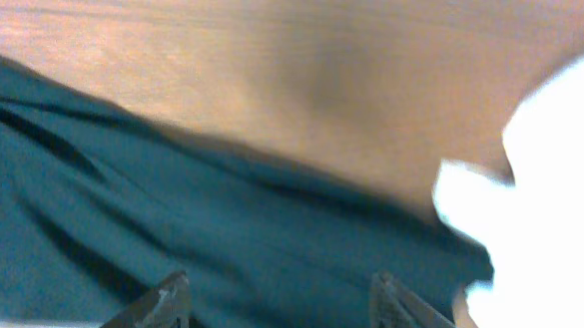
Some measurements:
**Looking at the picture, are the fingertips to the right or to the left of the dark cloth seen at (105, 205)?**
Right

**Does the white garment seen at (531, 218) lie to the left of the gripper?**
No

